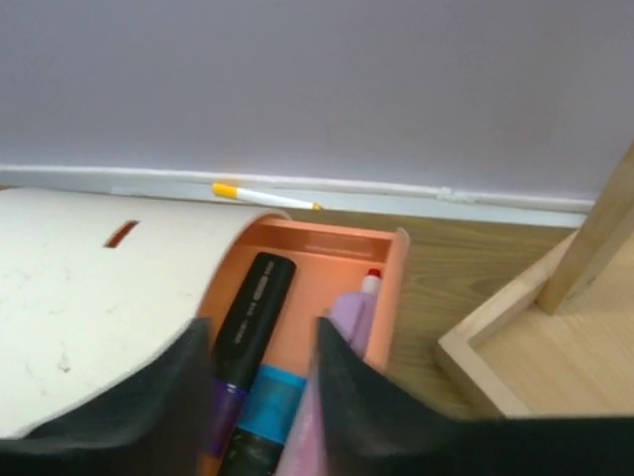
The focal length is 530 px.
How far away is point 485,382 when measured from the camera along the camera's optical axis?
1.219 ft

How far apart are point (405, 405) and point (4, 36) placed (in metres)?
0.497

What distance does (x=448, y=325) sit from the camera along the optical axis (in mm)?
448

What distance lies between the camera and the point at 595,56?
0.369 m

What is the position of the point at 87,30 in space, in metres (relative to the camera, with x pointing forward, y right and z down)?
(0.420, -0.186, -0.168)

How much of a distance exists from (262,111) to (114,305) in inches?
11.69

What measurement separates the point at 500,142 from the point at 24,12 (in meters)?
0.405

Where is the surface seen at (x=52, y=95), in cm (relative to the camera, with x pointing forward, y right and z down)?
(50.1, -25.7, -13.9)

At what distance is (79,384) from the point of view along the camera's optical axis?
0.647 ft

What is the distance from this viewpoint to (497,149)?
46.3cm

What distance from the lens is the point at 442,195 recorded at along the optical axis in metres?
0.521

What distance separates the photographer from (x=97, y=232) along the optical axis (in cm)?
24.5

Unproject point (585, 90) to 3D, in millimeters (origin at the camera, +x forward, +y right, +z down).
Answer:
(395, 193, -106)

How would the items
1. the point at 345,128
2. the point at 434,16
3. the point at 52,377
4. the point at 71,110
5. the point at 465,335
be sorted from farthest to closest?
the point at 71,110 → the point at 345,128 → the point at 465,335 → the point at 434,16 → the point at 52,377

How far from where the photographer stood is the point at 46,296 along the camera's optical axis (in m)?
0.221

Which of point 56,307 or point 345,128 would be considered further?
point 345,128

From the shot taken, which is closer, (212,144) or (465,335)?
(465,335)

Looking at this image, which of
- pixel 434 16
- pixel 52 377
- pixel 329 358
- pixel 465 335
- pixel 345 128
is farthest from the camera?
pixel 345 128

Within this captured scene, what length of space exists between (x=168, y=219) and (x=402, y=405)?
19.4cm

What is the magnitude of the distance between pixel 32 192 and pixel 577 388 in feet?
1.325

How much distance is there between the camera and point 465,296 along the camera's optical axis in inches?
18.02

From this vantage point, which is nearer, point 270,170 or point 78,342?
point 78,342
